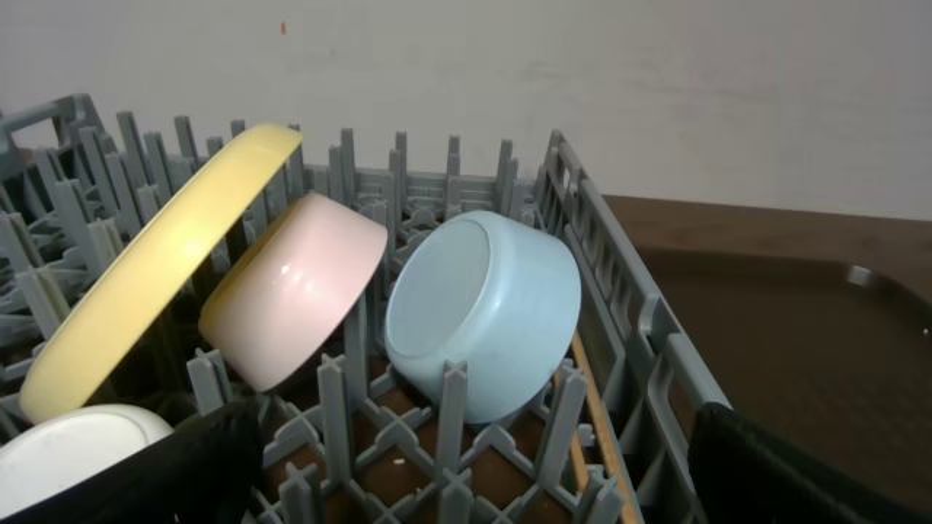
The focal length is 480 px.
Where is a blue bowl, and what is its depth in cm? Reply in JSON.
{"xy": [481, 315], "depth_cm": 21.7}
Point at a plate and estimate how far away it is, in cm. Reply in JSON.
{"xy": [146, 284], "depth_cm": 16.5}
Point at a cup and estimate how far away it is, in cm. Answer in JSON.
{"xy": [73, 451], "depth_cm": 14.1}
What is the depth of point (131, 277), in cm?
16.5
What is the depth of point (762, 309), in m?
0.420
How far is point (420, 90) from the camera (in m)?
0.552
